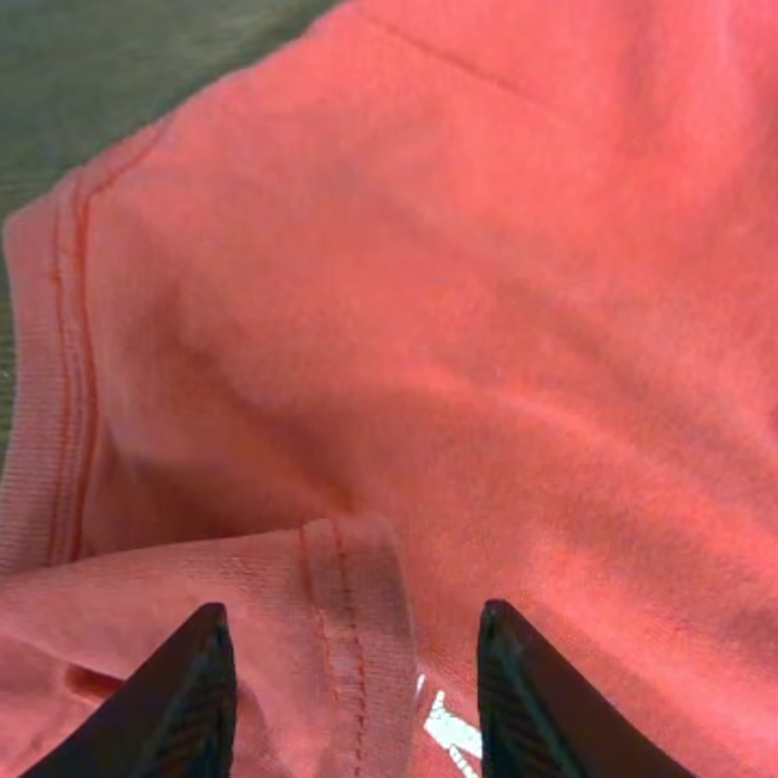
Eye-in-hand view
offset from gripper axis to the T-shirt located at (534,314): 3.3 cm to the right and 2.8 cm up.
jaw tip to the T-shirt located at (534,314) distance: 6.7 cm.
